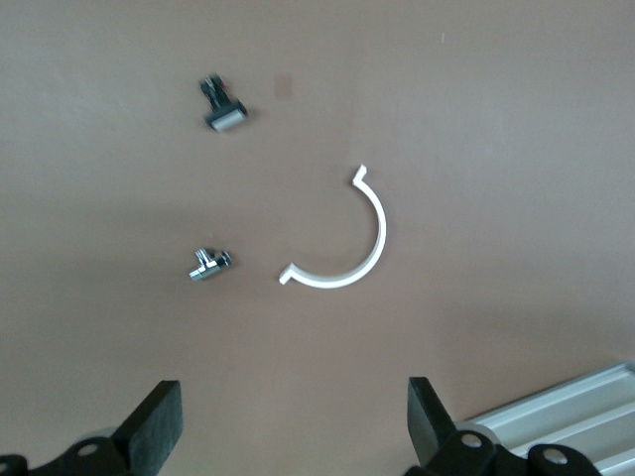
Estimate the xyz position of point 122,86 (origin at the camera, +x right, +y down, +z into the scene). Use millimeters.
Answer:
(-258, -203, 498)

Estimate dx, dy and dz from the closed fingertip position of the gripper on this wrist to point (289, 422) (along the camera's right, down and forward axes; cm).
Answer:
(-3.9, 22.1, 43.5)

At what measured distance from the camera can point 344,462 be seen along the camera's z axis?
0.61 meters

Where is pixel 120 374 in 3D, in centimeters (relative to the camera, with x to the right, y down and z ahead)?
(-30.4, 20.1, 58.0)

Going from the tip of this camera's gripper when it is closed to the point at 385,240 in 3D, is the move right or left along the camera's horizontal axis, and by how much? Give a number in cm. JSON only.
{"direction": "right", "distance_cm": 10.1}

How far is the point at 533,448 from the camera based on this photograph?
100 millimetres

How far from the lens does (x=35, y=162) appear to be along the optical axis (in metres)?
0.52

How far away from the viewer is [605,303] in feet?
1.84

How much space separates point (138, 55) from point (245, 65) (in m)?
0.14

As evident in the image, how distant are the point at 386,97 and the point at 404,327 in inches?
12.78

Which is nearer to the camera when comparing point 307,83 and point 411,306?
point 307,83

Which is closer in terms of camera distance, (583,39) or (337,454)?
(583,39)

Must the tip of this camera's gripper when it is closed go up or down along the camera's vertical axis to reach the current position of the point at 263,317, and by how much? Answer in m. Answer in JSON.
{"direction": "down", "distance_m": 0.048}

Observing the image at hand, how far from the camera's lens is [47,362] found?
1.888 ft

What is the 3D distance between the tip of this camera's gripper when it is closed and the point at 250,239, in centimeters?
39.1

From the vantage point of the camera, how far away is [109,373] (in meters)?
0.58

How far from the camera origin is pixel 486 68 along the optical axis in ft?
1.62

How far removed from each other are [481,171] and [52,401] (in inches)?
28.48

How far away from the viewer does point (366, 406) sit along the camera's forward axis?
0.59m

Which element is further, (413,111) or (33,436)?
(33,436)

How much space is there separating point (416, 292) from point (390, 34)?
0.35 m

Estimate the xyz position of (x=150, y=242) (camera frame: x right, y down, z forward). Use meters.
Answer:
(-0.240, 0.000, 0.540)

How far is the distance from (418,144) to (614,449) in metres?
0.45

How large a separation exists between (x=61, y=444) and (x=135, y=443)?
65.8 centimetres

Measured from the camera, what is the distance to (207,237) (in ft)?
1.77
